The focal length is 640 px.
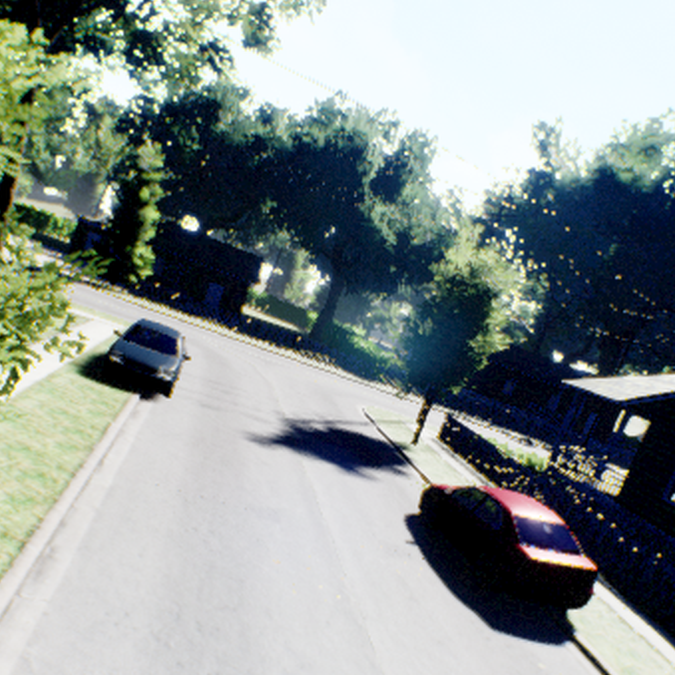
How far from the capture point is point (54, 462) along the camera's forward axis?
10247mm

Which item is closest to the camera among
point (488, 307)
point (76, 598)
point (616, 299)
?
point (76, 598)

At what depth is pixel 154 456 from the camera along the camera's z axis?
12.6 m

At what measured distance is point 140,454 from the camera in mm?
12446

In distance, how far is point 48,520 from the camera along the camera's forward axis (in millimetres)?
8240

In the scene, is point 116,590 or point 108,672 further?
point 116,590

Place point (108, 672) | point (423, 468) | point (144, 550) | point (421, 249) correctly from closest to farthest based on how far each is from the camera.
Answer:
point (108, 672) → point (144, 550) → point (423, 468) → point (421, 249)

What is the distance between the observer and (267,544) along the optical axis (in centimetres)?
1021

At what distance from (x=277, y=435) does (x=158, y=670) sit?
40.0ft

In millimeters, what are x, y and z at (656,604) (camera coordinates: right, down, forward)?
(7260, 6104, 13604)

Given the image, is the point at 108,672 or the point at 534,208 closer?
the point at 108,672

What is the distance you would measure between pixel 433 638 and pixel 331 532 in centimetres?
338

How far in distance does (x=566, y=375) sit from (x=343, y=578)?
184ft

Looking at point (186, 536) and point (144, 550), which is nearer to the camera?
point (144, 550)

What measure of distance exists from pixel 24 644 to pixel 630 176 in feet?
261

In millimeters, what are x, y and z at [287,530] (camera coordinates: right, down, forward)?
(-892, 3532, 11131)

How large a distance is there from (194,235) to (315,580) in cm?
5129

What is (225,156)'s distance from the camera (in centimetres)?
7195

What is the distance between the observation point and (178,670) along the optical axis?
20.4 feet

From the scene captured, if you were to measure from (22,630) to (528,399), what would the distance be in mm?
59900

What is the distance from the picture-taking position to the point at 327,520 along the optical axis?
12419 mm

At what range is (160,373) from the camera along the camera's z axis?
679 inches

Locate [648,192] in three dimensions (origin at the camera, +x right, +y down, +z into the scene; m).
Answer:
(34.49, -15.49, 72.75)
